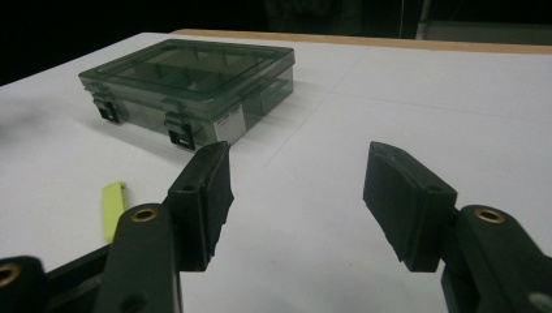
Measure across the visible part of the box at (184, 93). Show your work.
Real size ~ 20.3 cm
Opposite edges: (85, 86), (278, 101)
Size in the image = sqrt((278 - 85)**2 + (101 - 86)**2) = 194 px
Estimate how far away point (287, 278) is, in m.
0.150
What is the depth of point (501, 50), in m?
0.358
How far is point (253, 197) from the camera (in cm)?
19.9
